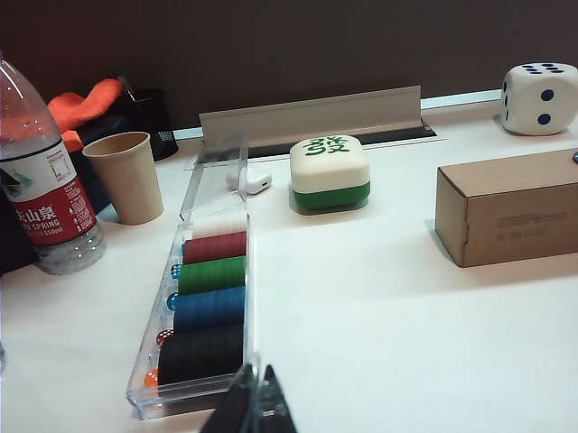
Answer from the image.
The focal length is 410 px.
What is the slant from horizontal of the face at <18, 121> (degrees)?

78°.

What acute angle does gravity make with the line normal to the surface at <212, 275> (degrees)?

17°.

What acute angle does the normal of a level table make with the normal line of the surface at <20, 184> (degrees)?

89°.

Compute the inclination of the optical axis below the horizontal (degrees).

30°.

